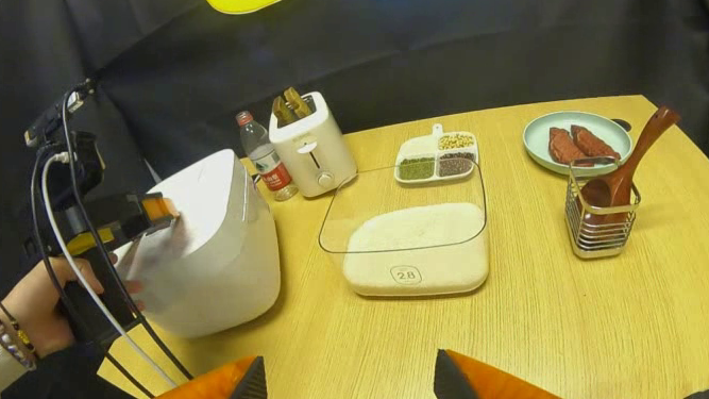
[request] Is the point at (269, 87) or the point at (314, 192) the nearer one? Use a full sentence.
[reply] Of the two, the point at (269, 87) and the point at (314, 192), the one nearest the camera is the point at (314, 192).
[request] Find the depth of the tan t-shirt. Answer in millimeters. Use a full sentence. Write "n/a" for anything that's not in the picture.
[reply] n/a
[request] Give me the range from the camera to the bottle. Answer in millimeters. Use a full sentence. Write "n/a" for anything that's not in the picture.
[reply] From the look of it, the bottle is 618 mm from the camera.
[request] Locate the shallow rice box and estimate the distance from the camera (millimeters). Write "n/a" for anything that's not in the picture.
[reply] (417, 249), 338 mm
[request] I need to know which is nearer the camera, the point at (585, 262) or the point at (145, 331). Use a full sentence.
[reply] Of the point at (145, 331) and the point at (585, 262), the one nearer the lens is the point at (585, 262).
